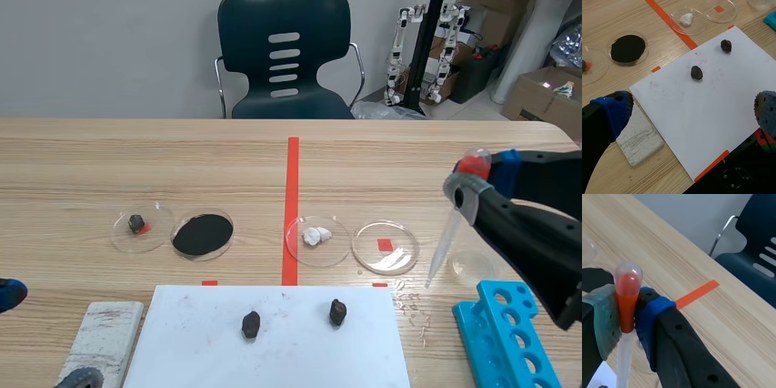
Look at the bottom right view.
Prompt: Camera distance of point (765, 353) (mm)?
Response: 502

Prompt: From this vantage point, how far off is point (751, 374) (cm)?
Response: 45.7

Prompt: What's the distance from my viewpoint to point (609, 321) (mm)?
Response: 108

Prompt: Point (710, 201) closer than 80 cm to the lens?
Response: No.

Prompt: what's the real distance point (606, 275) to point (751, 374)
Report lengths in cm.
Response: 32.2

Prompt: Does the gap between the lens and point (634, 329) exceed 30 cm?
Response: No.

